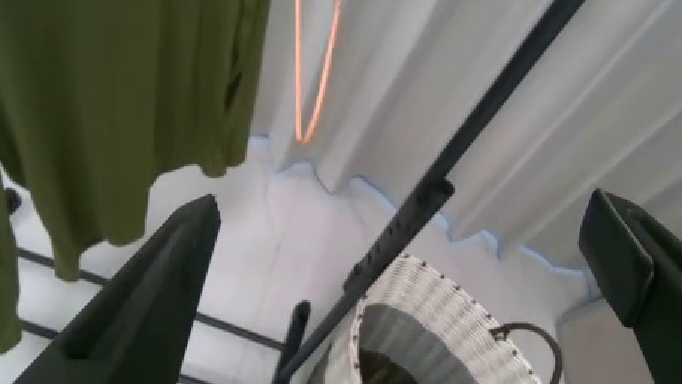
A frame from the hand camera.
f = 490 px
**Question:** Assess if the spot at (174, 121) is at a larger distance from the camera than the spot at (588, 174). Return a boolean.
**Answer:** false

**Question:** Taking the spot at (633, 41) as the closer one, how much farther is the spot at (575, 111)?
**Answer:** 161 mm

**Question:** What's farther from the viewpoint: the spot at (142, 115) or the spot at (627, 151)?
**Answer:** the spot at (627, 151)

